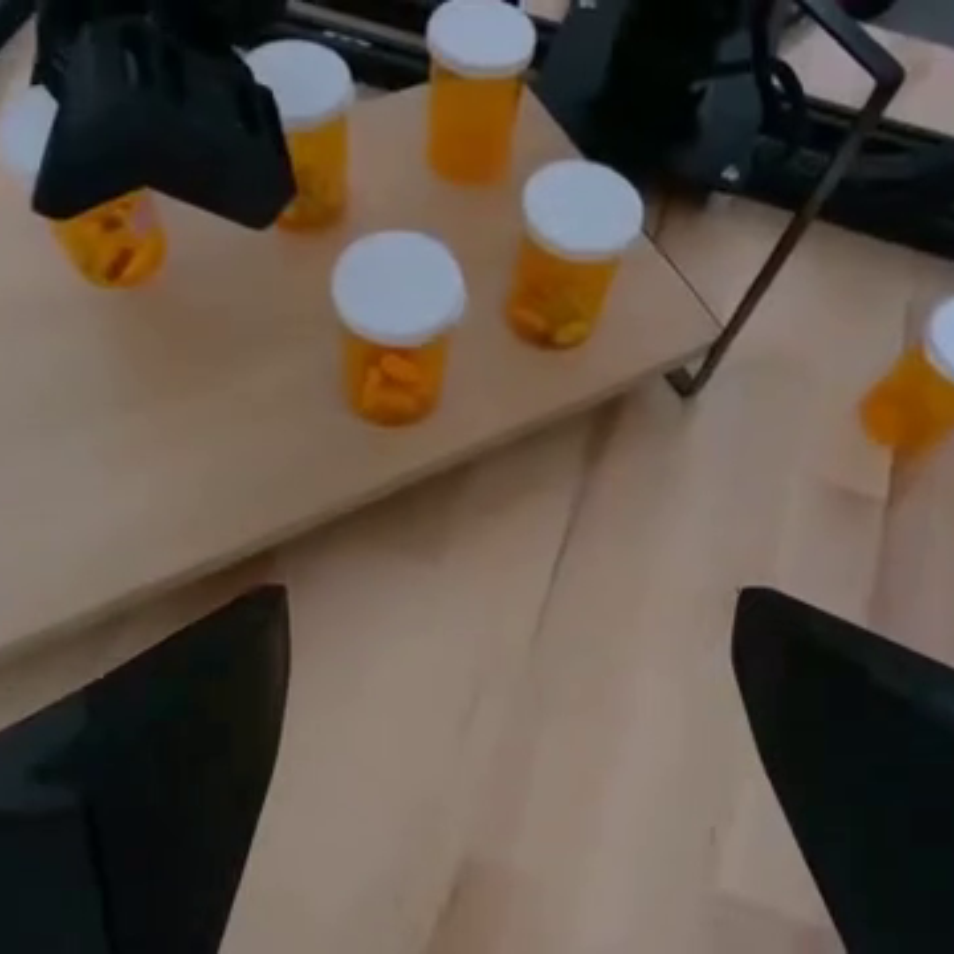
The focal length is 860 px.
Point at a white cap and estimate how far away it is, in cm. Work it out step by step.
Location: (398, 282)
Endpoints: (332, 288), (465, 288)
Size in the image = 465 - 332 = 133 px
True size: about 4.5 cm
Depth = focal length * true size / size in the image = 860 * 4.5 / 133 = 29.1 cm
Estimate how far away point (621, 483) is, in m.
0.392
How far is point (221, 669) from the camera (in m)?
0.080
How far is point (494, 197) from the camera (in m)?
0.403
